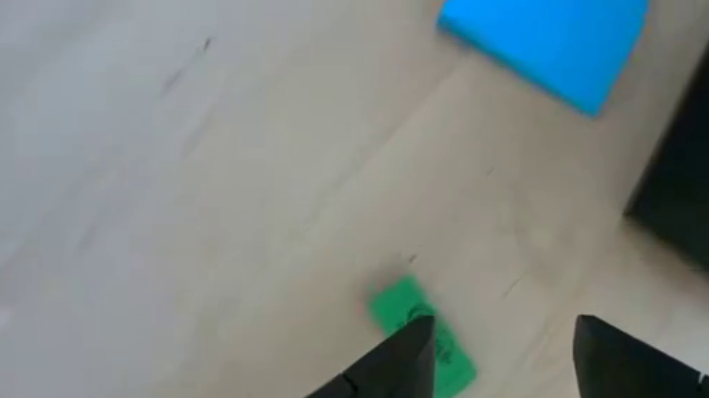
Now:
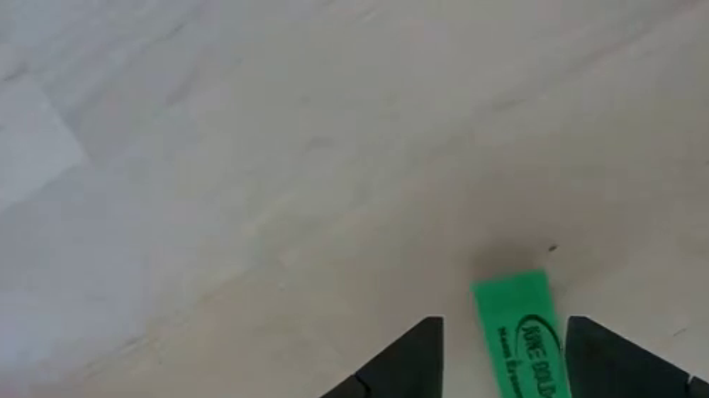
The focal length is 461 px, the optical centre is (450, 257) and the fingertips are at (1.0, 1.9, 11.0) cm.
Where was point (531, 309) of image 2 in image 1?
[412, 302]
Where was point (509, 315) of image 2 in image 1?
[399, 311]
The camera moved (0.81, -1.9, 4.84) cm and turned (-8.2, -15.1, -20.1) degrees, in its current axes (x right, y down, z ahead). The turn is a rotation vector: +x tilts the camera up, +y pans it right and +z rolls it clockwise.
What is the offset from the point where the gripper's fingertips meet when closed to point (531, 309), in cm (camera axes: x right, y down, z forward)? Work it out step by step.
Match in image 1: (412, 302)
Lens distortion: small
With the camera's turn undone = (412, 302) rotated by (8.2, 15.1, 20.1) degrees = (530, 242)
Shift in y = 242 - 309 = -67 px
Pixels from centre = 242 - 257 = -15 px
Depth = (focal length · move down - pixels from centre · move ahead) / shift = (461 · (-1.9) - (-15) · 4.84) / (-67) = (-875.9 - (-72.6)) / (-67) = -803.3 / (-67) = 12.0 cm
Right of the camera = (x - centre x) · depth / focal length = (531 - 450) · 12.0 / 461 = 2.1 cm
Down from the camera = (y - centre y) · depth / focal length = (309 - 257) · 12.0 / 461 = 1.4 cm
From the fingertips = (right, down, depth) - fingertips = (2.1, 1.4, 12.0) - (1.0, 1.9, 11.0) = (1.1, -0.5, 1.0) cm
Between the fingers? maybe
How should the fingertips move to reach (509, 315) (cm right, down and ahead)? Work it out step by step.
Match in image 1: (399, 311)
Lens distortion: small
With the camera's turn undone = (399, 311) rotated by (8.2, 15.1, 20.1) degrees = (515, 246)
Shift in y = 246 - 315 = -69 px
Pixels from centre = 246 - 257 = -11 px
Depth = (focal length · move down - pixels from centre · move ahead) / shift = (461 · (-1.9) - (-11) · 4.84) / (-69) = (-875.9 - (-53.24)) / (-69) = -822.66 / (-69) = 11.9 cm
Right of the camera = (x - centre x) · depth / focal length = (509 - 450) · 11.9 / 461 = 1.5 cm
Down from the camera = (y - centre y) · depth / focal length = (315 - 257) · 11.9 / 461 = 1.5 cm
From the fingertips = (right, down, depth) - fingertips = (1.5, 1.5, 11.9) - (1.0, 1.9, 11.0) = (0.5, -0.4, 0.9) cm
Between the fingers? maybe
